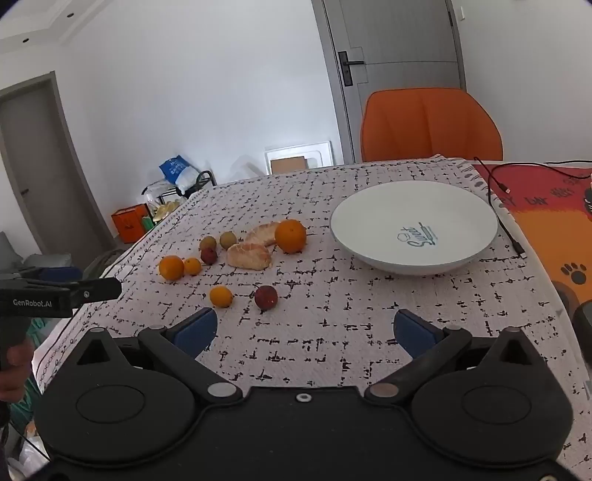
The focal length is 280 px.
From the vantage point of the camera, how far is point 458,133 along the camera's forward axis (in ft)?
2.38

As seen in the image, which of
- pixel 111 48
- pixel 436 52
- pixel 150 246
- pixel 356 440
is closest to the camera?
pixel 356 440

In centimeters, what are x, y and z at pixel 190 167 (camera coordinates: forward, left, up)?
(191.1, 85.9, 58.6)

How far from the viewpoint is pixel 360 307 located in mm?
252

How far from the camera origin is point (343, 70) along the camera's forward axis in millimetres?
1433

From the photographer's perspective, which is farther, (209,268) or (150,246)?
(150,246)

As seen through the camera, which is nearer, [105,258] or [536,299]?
[536,299]

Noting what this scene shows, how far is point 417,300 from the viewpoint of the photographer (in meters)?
0.24

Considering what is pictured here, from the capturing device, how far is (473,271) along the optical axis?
253 mm

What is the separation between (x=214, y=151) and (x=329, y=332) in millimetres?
1955

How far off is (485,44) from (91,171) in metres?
3.23

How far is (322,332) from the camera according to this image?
9.30 inches

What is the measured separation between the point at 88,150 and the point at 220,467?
3.00 m

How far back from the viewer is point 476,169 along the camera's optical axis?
452mm

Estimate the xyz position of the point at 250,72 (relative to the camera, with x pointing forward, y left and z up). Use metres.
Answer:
(1.538, 0.352, 1.126)

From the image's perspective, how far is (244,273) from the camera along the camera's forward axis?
33.9 cm

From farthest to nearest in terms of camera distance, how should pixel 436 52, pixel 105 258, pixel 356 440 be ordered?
pixel 105 258 > pixel 436 52 > pixel 356 440

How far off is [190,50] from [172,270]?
74.75 inches

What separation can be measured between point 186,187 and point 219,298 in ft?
5.90

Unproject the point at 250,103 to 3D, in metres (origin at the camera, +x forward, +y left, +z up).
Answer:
(1.663, 0.358, 0.944)

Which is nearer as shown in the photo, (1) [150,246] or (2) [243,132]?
(1) [150,246]

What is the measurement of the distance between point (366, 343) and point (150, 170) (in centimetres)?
240.2

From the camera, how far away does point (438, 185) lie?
0.35 meters
